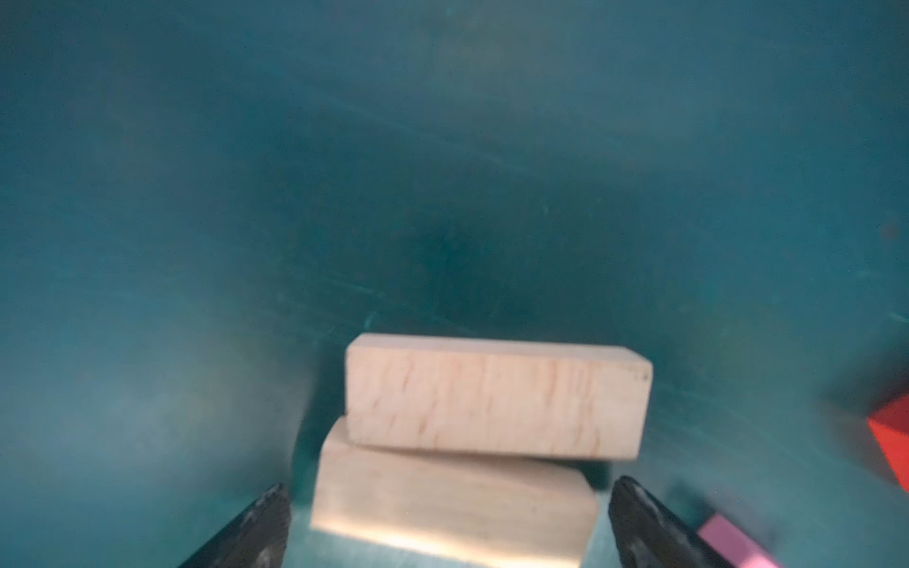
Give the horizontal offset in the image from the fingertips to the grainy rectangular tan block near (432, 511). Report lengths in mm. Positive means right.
-4
